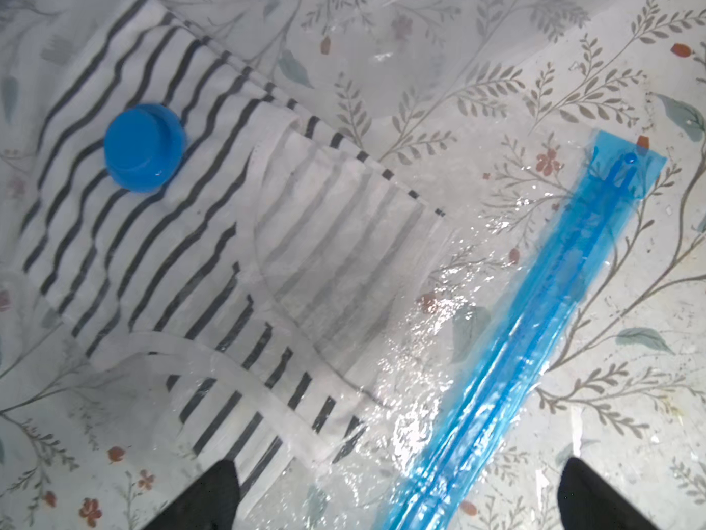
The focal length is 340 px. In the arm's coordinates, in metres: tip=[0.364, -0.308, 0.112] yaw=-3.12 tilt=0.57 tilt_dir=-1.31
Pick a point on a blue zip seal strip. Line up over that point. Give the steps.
Blue zip seal strip: at (532, 315)
Going straight down, the gripper lands at: (423, 392)
Error right in the image ≈ 0.059 m
Error up in the image ≈ 0.040 m
Image right, in the arm's axes = (cos(yaw), sin(yaw)) = (cos(-3.12), sin(-3.12)) = (-1.000, -0.022)
Image up, in the arm's axes = (-sin(yaw), cos(yaw)) = (0.022, -1.000)
Move = error right × image right + error up × image up = 0.059 × (-1.000, -0.022) + 0.040 × (0.022, -1.000) = (-0.058, -0.041) m
Goal = tip + move = (0.364, -0.308) + (-0.058, -0.041) = (0.306, -0.349) m
Distance to move = √((-0.058)² + (-0.041)²) = 0.071 m
Already lined up (within 0.02 m)? 0.071 ≥ 0.02, so no
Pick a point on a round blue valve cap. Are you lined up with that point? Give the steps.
Round blue valve cap: at (143, 145)
Going straight down, the gripper lands at: (423, 392)
Error right in the image ≈ -0.165 m
Error up in the image ≈ 0.136 m
Image right, in the arm's axes = (cos(yaw), sin(yaw)) = (cos(-3.12), sin(-3.12)) = (-1.000, -0.022)
Image up, in the arm's axes = (-sin(yaw), cos(yaw)) = (0.022, -1.000)
Move = error right × image right + error up × image up = -0.165 × (-1.000, -0.022) + 0.136 × (0.022, -1.000) = (0.168, -0.132) m
Goal = tip + move = (0.364, -0.308) + (0.168, -0.132) = (0.532, -0.440) m
Distance to move = √(0.168² + (-0.132)²) = 0.214 m
Lined up (within 0.02 m)? 0.214 ≥ 0.02, so no
